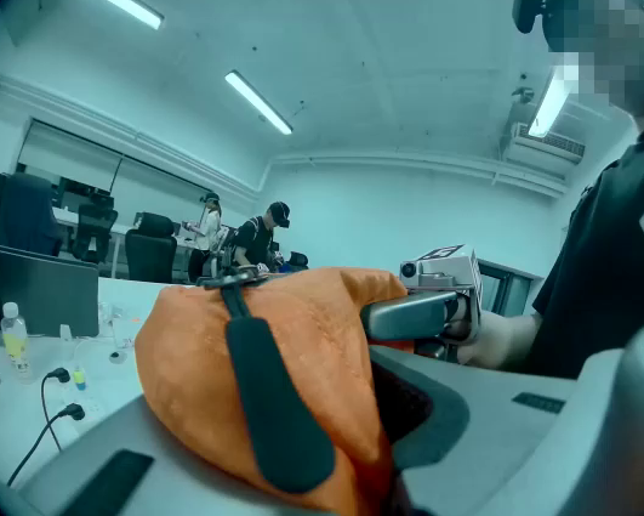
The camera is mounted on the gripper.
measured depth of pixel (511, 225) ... 164 cm.
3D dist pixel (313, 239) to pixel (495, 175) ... 270 cm.
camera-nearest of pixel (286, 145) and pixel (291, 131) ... Pixel (291, 131).
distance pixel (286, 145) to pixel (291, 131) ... 97 cm.
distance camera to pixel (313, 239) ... 290 cm.
